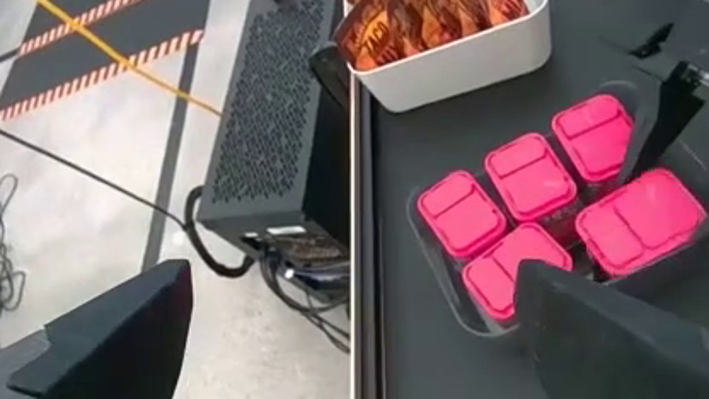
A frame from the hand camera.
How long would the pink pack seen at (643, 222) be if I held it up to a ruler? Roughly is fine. 7 centimetres.
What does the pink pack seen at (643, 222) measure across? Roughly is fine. About 5 centimetres across.
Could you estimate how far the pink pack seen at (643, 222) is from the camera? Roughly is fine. Estimated at 35 centimetres.
